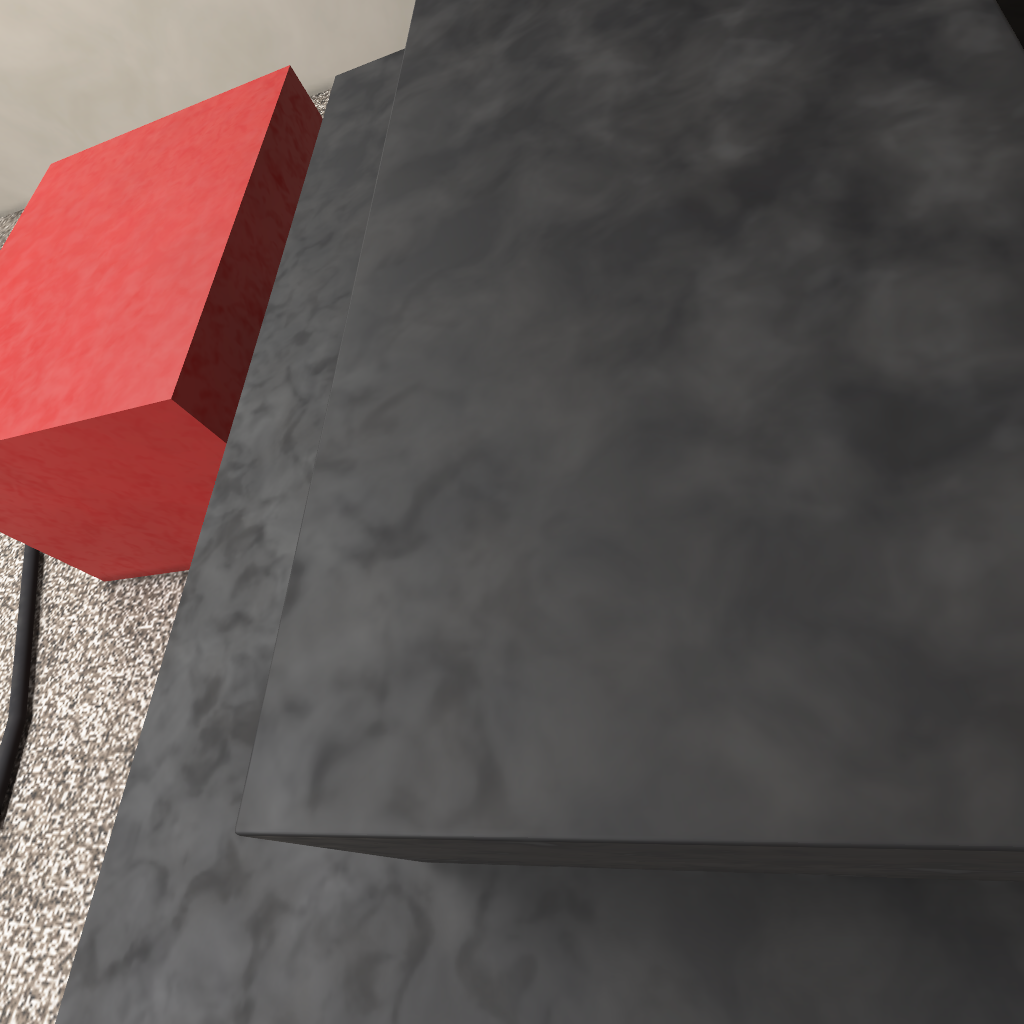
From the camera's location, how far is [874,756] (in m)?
0.178

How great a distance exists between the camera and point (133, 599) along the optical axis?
1732mm

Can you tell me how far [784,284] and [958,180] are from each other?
2.79 inches

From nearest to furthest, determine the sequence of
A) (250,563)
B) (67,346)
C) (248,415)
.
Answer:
(250,563) → (248,415) → (67,346)

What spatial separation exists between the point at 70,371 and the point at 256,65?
6.567 feet

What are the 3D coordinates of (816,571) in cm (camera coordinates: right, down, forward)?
(8.9, 1.7, 20.5)

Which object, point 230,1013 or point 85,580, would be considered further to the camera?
point 85,580

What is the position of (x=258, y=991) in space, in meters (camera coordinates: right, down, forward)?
(-0.125, 0.236, 0.343)

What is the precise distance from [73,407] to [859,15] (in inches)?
50.21

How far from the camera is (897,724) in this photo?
0.588 ft

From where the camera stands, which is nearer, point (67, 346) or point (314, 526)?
point (314, 526)

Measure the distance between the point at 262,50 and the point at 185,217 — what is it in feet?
5.487

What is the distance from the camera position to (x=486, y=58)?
41.8cm

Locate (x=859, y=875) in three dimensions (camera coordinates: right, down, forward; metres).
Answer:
(0.135, 0.142, 0.272)

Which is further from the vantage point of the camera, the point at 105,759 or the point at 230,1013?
the point at 105,759

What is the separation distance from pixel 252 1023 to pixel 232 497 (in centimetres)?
32.9

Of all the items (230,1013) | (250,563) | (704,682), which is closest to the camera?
(704,682)

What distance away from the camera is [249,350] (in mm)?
1309

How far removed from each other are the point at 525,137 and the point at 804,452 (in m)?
0.241

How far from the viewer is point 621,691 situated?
8.20 inches

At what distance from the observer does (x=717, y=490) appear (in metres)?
0.229

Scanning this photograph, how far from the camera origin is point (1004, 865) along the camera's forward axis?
0.645 feet

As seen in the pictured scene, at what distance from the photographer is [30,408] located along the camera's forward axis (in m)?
1.256
